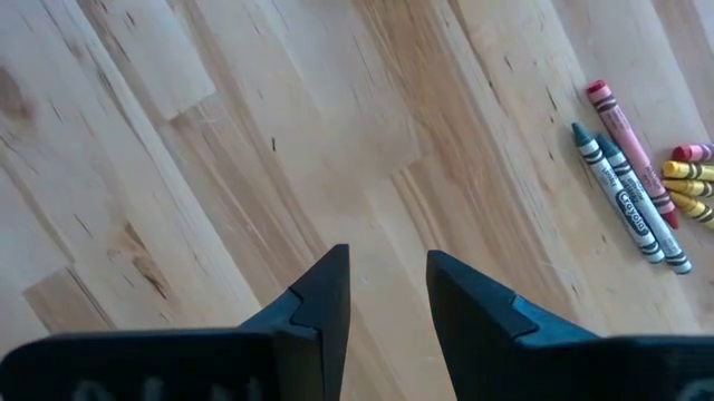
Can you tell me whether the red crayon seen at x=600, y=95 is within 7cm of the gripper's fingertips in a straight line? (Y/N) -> N
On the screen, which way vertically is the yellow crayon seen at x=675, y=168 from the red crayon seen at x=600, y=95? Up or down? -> down
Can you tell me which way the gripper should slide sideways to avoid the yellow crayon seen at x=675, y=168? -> left
